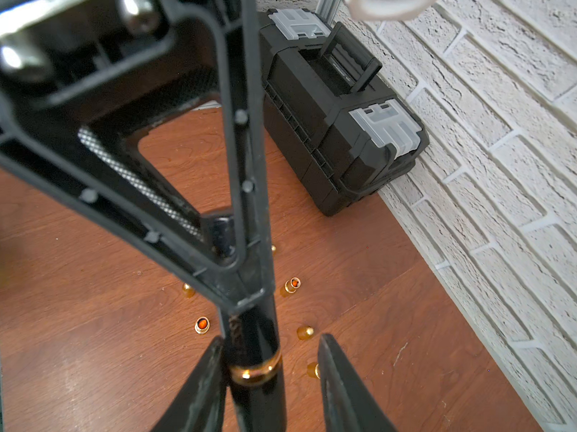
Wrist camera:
**Question:** you're the gripper. is the black toolbox near x=349, y=135 less than 500 millimetres from your fingertips?
**Answer:** yep

